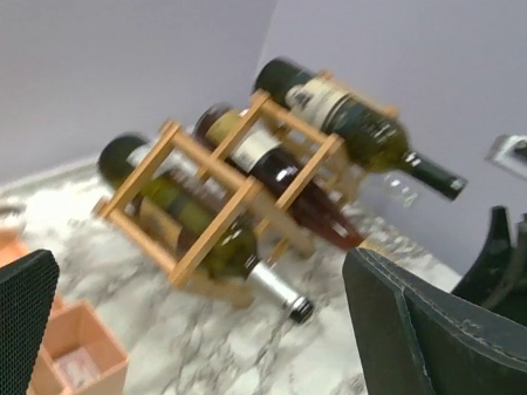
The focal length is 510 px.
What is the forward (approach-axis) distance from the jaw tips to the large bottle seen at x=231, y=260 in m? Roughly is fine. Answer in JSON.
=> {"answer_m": 0.20}
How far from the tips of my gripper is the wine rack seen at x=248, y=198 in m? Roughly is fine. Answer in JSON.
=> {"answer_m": 0.33}
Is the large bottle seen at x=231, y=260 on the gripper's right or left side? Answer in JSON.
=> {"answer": "right"}
